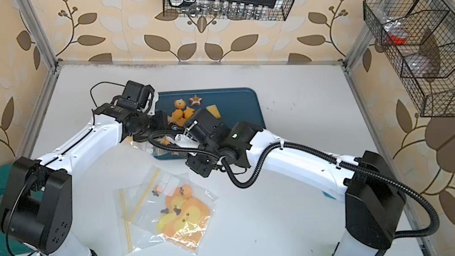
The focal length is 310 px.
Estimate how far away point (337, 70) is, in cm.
121.7
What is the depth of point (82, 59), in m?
1.27
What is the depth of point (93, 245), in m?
0.83
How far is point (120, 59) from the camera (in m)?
1.26
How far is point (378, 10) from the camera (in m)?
0.86
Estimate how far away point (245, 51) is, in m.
1.22
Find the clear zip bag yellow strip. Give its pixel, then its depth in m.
(141, 204), 0.885 m
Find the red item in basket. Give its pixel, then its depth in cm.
(391, 39), 82.4 cm
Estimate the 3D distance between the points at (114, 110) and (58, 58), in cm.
73.1
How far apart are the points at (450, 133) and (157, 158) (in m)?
0.78
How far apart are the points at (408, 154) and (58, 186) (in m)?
1.01
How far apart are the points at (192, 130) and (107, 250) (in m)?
0.45
